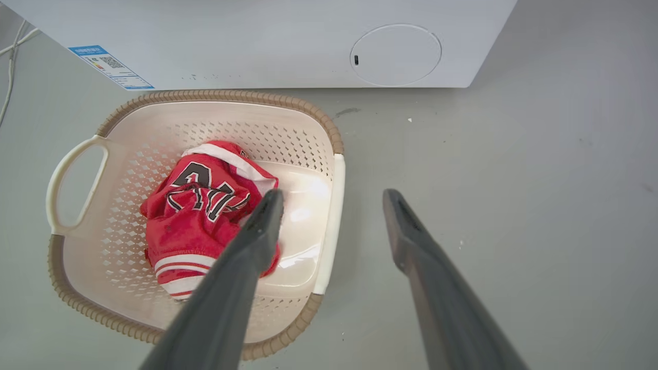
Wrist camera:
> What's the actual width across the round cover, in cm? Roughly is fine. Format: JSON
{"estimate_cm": 12}
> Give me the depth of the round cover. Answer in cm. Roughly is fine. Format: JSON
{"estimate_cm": 34}
